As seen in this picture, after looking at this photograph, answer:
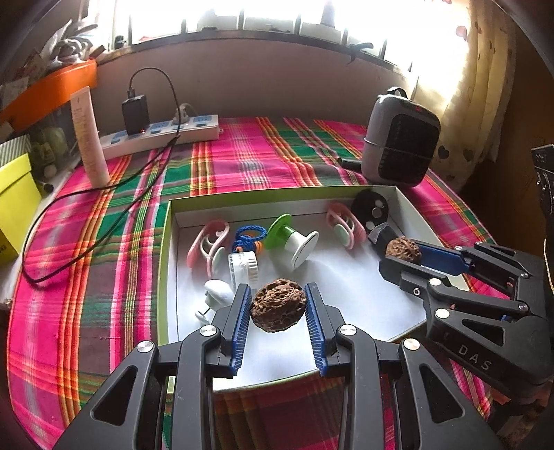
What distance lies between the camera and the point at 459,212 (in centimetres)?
28.2

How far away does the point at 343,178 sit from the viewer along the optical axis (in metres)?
0.28

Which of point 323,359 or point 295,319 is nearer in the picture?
point 323,359

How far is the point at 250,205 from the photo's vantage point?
188 millimetres

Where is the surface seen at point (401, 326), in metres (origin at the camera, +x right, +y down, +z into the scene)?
(0.104, 0.076, 0.144)

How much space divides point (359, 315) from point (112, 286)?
20.6 centimetres

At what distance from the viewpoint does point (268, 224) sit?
20.1 centimetres

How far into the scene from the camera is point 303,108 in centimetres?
49.6

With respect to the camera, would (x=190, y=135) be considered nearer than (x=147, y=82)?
Yes

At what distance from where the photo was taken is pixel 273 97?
0.46 metres

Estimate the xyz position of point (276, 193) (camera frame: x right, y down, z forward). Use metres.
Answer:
(0.000, -0.037, 0.188)

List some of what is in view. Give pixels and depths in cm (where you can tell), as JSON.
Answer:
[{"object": "plaid cloth", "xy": [242, 159], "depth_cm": 28.5}, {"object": "grey heater", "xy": [398, 144], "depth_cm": 22.8}, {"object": "white tray", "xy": [350, 294], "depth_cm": 16.2}, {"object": "cream tube", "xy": [88, 135]}, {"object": "black disc", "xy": [371, 209], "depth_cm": 20.0}, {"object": "blue ring", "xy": [249, 235]}]

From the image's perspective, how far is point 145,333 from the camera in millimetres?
121

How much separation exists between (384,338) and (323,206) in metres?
0.14

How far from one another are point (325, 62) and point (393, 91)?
0.989 feet

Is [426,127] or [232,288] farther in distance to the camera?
[426,127]

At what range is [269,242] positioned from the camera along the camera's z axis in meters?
0.16
